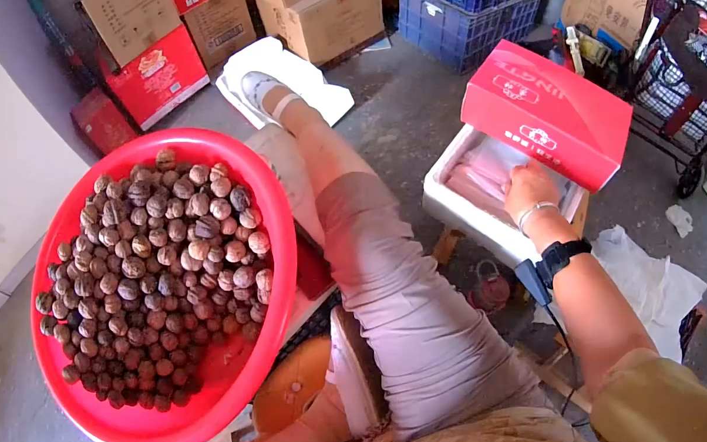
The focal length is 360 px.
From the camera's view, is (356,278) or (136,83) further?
(136,83)

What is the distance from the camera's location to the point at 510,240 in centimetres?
54.0

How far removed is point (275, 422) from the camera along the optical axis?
22.75 inches

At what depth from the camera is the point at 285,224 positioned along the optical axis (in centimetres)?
48.5

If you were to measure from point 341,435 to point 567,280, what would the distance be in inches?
16.47

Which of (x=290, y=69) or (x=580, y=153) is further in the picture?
(x=290, y=69)

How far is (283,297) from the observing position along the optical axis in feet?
1.42

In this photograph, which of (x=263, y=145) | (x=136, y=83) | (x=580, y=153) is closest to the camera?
(x=580, y=153)

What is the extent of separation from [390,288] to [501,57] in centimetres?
44.3

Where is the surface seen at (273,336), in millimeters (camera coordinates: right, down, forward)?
(-99, 140, 419)

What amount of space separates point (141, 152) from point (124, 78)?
2.130 feet

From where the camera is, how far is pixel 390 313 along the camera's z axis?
0.48 m

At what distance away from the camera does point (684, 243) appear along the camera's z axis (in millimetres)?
895

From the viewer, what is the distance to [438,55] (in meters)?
1.27

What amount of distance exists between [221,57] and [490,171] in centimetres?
134.0

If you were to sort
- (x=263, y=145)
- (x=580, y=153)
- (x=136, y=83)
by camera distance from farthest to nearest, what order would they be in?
(x=136, y=83)
(x=263, y=145)
(x=580, y=153)

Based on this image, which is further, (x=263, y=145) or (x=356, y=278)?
(x=263, y=145)

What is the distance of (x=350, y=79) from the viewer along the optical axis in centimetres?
128.8

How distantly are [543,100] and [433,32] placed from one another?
866 millimetres

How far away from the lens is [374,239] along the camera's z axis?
0.52m

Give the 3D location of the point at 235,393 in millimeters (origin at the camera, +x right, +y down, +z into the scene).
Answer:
(-148, 208, 388)

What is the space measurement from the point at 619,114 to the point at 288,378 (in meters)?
0.78

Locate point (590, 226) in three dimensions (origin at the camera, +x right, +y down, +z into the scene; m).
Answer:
(0.791, 0.021, 1.030)
